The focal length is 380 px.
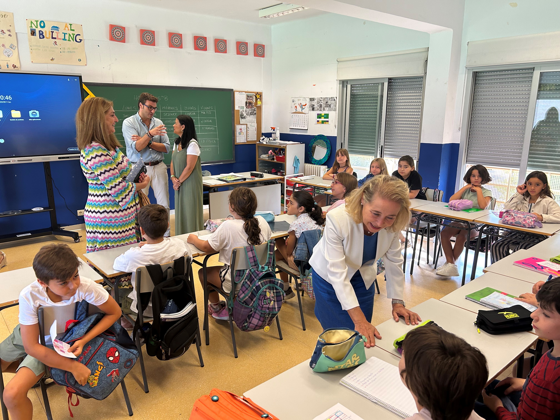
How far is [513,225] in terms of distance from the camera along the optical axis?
345 cm

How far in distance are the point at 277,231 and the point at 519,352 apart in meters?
2.04

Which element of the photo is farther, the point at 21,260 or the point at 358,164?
the point at 358,164

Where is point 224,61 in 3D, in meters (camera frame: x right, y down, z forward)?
(-0.99, -2.65, 6.77)

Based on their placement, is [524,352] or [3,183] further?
[3,183]

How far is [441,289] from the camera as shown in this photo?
12.6 ft

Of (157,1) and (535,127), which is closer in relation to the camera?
(535,127)

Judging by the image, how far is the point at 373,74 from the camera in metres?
5.83

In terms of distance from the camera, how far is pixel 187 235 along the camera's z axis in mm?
3043

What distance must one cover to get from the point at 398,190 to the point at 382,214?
4.7 inches

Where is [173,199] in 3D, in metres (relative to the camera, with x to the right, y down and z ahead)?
(-1.81, -0.18, 6.43)

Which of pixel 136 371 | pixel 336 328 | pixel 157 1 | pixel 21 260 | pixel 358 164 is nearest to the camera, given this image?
pixel 336 328

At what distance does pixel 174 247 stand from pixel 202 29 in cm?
520

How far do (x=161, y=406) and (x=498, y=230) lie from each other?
3352 mm

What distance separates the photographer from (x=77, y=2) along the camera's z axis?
5168mm

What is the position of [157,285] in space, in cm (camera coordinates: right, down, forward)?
(-72, 44, 221)

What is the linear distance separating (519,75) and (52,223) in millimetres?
6376

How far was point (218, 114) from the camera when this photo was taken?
6809 mm

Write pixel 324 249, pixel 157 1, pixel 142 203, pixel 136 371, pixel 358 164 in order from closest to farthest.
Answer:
1. pixel 324 249
2. pixel 136 371
3. pixel 142 203
4. pixel 157 1
5. pixel 358 164

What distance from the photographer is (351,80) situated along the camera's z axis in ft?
20.6

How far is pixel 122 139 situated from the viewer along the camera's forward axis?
590cm

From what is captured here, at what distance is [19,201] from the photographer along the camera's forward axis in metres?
5.15

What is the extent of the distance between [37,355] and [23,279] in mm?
637
